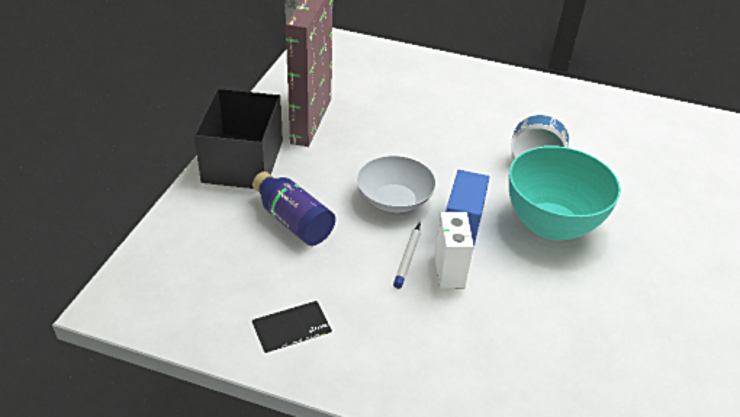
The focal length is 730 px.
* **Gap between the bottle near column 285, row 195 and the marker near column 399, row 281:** 0.102 meters
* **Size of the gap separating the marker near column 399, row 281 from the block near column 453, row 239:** 0.026 meters
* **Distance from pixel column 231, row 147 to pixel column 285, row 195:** 0.112 meters
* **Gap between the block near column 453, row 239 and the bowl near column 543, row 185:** 0.081 meters
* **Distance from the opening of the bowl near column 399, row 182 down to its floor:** 0.034 meters
